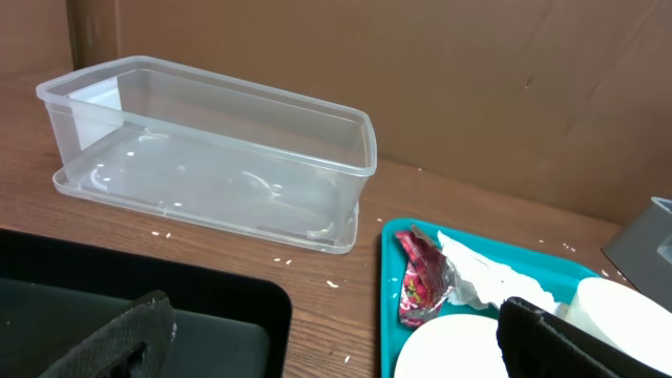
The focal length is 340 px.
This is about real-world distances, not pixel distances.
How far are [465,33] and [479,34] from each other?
0.020 meters

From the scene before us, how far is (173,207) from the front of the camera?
14.03 inches

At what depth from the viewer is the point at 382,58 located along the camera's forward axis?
54.9 cm

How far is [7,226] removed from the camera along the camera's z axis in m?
0.296

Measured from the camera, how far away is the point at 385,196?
19.83 inches

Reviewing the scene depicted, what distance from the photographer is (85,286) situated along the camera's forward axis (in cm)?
25.9

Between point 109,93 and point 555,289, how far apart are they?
575 mm

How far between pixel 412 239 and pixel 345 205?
0.318ft

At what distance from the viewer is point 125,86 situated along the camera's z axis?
416 millimetres

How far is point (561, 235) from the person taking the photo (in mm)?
533

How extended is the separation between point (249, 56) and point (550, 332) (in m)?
0.605

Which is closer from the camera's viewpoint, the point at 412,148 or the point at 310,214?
the point at 310,214

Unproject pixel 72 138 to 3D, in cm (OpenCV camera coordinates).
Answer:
(-25.2, -4.9, 32.1)

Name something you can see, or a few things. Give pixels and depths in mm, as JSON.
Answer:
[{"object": "wooden table", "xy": [314, 267], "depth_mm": 344}, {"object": "red wrapper", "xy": [421, 278], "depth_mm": 342}]

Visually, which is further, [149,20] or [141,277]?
[149,20]

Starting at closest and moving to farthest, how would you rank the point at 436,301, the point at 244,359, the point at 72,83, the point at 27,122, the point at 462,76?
the point at 244,359, the point at 436,301, the point at 72,83, the point at 27,122, the point at 462,76

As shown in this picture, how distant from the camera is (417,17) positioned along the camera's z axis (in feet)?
1.680

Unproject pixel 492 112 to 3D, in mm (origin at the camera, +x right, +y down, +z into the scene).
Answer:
(259, -128, 566)
